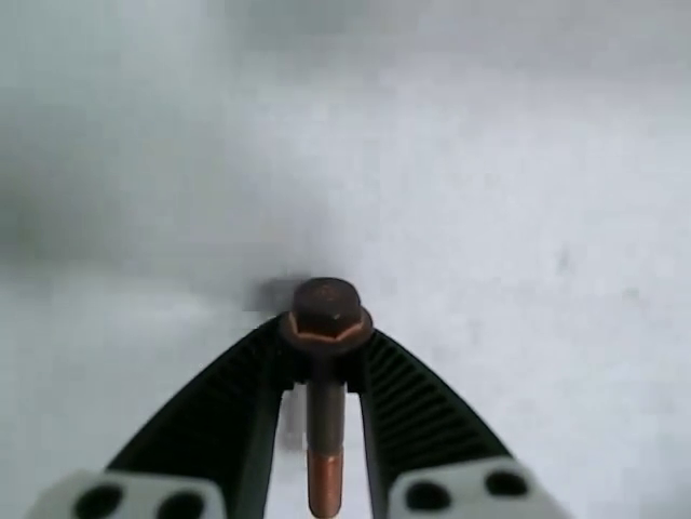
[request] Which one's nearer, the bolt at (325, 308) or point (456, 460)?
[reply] point (456, 460)
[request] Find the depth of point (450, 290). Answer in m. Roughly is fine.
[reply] 0.14 m
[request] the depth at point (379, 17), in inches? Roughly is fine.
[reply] 4 in
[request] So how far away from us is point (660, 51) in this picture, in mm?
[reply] 111 mm
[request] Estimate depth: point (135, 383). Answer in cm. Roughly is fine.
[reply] 15 cm
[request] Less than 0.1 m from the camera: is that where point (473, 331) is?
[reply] no
